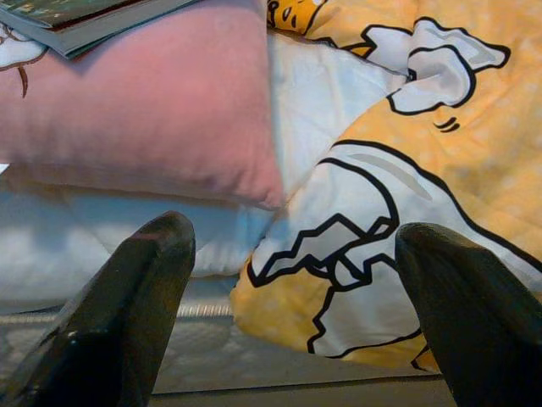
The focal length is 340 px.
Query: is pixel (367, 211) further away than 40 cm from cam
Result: no
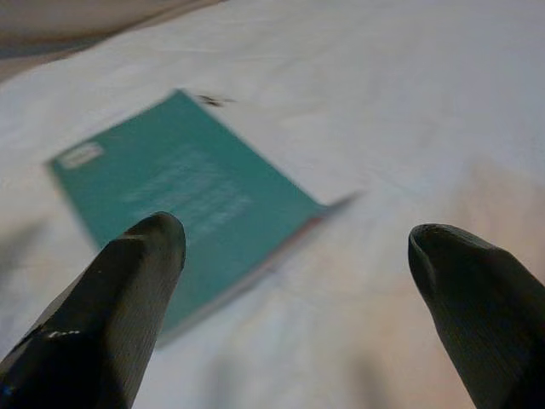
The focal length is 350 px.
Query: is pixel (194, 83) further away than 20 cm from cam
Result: yes
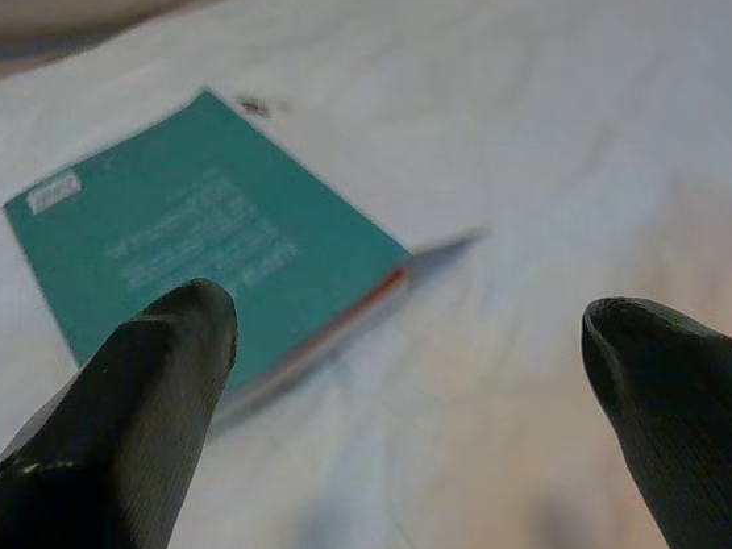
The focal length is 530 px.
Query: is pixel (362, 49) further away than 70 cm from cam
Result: no
